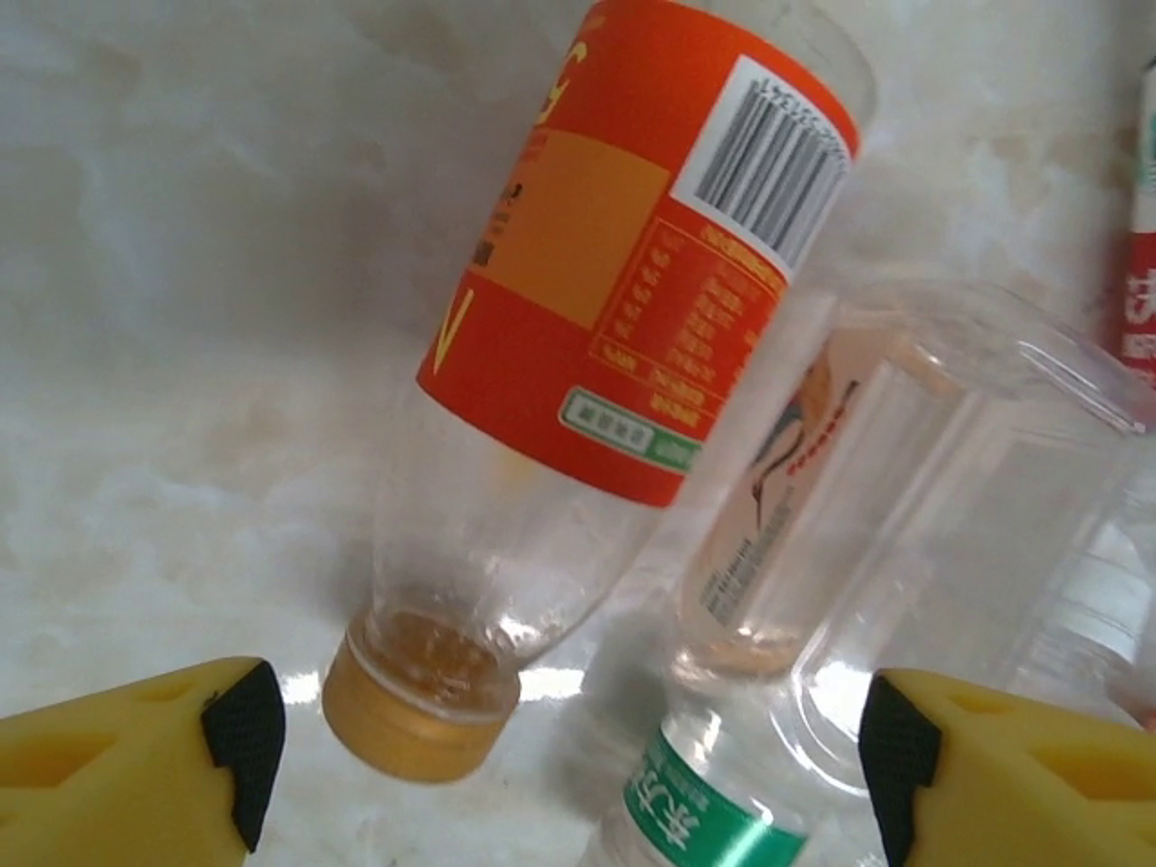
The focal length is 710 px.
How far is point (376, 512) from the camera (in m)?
0.17
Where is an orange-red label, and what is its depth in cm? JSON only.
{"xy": [676, 179], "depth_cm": 11.2}
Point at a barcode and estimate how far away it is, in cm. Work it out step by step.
Position in the image: (768, 161)
Edges: (732, 230), (803, 98)
Apparent span = sqrt((803 - 732)^2 + (230 - 98)^2) = 150 px
Real span: about 2.3 cm
Depth = focal length * real span / apparent span = 710 * 2.3 / 150 = 10.9 cm
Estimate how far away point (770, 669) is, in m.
0.15
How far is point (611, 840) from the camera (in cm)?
16.0
